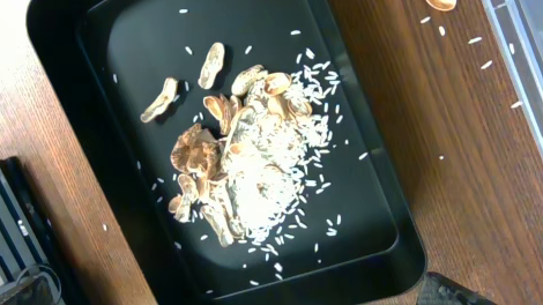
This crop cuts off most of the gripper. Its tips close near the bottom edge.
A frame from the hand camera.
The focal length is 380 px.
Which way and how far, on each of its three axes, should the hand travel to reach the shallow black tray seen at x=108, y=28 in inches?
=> left: 3.8 in, up: 1.6 in and forward: 8.8 in
